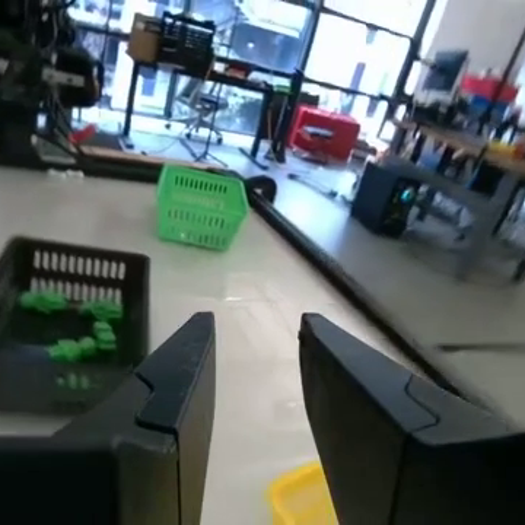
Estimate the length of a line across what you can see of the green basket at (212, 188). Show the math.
Physical size ≈ 10.1 cm
Edge pixels: (158, 200), (244, 217)
Apparent size = sqrt((244 - 158)^2 + (217 - 200)^2) = 88 px
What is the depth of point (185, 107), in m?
3.667
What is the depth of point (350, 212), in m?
3.824
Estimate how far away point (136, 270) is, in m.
0.397
